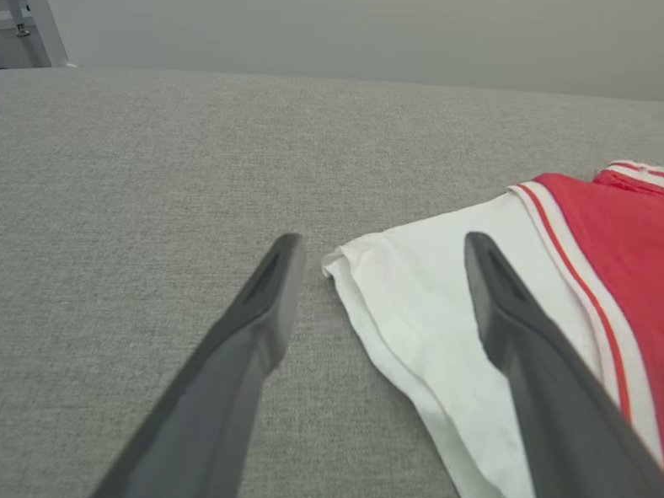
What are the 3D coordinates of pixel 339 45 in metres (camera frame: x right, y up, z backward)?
(0.010, 0.288, -0.561)

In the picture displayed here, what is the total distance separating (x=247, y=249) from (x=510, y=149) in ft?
0.629

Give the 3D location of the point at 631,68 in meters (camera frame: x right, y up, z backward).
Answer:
(0.442, 0.266, -0.549)

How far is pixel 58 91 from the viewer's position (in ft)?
1.034

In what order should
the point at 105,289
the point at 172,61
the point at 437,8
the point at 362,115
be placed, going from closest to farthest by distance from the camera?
the point at 105,289 → the point at 362,115 → the point at 437,8 → the point at 172,61

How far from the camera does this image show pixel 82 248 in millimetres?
199

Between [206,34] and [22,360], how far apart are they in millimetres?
529

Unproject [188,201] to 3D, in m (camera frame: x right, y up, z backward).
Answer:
(-0.075, 0.025, -0.222)

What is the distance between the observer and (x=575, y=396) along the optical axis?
0.062 metres

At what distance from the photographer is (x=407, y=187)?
0.236 metres

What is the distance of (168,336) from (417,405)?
0.327 ft

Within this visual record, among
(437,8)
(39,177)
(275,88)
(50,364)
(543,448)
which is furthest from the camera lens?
(437,8)

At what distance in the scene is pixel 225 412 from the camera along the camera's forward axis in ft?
0.224

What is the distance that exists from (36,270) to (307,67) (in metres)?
0.493

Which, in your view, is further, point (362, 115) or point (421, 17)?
point (421, 17)

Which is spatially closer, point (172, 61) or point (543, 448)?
point (543, 448)

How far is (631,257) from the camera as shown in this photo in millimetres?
200

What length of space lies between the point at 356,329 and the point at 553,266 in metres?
0.104

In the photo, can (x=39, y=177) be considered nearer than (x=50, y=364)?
No

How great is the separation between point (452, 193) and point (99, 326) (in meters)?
0.185

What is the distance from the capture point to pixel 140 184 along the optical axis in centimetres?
23.1

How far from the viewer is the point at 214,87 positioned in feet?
1.076

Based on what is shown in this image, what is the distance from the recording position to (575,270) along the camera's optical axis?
0.633 feet
